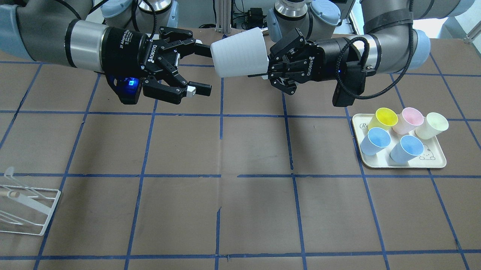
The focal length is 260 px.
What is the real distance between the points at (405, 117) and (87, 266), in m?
1.101
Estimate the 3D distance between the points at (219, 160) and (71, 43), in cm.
56.5
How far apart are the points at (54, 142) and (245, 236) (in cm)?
70.6
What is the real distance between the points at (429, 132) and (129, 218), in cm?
102.9
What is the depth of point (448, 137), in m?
0.961
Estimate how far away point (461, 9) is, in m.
0.507
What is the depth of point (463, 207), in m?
0.834
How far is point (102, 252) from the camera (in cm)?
72.4
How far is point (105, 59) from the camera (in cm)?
40.2
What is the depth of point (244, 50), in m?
0.422
